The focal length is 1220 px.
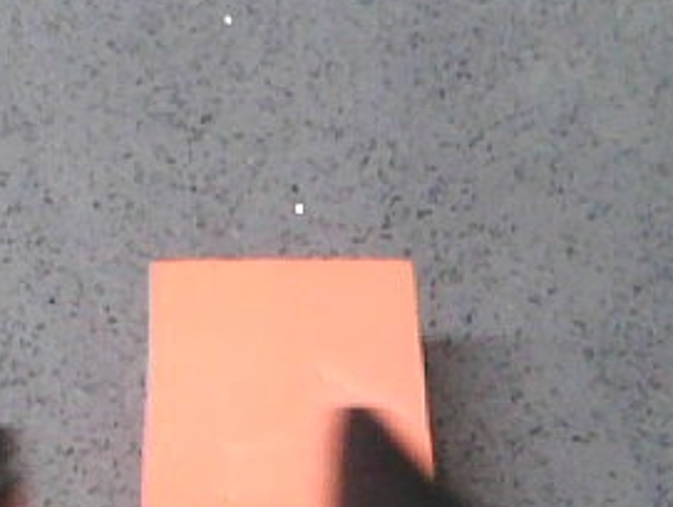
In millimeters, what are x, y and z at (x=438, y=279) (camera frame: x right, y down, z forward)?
(28, 7, 355)

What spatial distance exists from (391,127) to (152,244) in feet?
0.284

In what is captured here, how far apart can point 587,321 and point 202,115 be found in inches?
5.21

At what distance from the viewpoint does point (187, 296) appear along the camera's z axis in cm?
27.1

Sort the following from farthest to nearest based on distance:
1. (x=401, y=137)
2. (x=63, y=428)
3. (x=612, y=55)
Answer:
(x=612, y=55) > (x=401, y=137) > (x=63, y=428)

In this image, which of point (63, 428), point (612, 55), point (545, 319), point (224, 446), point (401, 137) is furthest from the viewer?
point (612, 55)

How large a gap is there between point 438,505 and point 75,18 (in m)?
0.339

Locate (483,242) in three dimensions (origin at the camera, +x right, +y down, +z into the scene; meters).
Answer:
(0.042, -0.004, 0.364)

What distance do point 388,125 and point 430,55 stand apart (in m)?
0.035

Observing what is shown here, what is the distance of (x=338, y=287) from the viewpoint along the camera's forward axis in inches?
10.83

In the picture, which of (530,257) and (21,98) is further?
(21,98)

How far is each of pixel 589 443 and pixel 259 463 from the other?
111 millimetres

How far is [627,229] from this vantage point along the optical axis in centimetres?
36.9

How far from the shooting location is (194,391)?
25.6cm

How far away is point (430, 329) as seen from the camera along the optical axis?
344mm

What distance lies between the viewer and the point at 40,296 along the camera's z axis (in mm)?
342

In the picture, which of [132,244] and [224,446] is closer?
[224,446]

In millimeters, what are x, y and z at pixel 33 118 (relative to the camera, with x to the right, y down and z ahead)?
(-97, -43, 384)

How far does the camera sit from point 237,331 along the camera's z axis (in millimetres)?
266

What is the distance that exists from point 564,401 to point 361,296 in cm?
8.4

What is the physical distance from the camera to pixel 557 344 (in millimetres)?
344

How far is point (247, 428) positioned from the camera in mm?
252

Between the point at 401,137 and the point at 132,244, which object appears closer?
the point at 132,244
